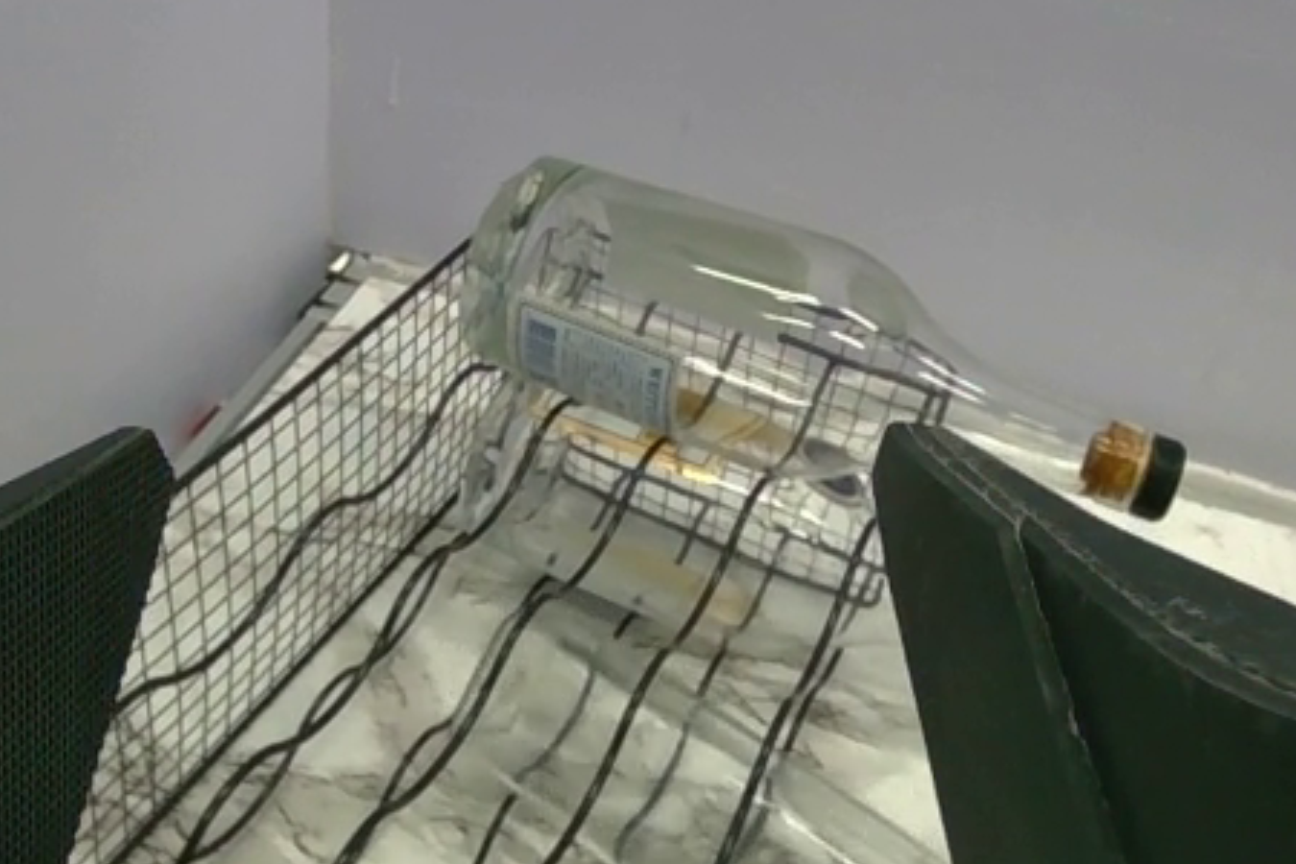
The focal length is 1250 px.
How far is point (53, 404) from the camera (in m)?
0.532
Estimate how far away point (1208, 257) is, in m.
0.636
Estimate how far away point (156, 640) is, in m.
0.504
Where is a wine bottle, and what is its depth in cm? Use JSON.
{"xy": [707, 321], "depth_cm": 48.9}
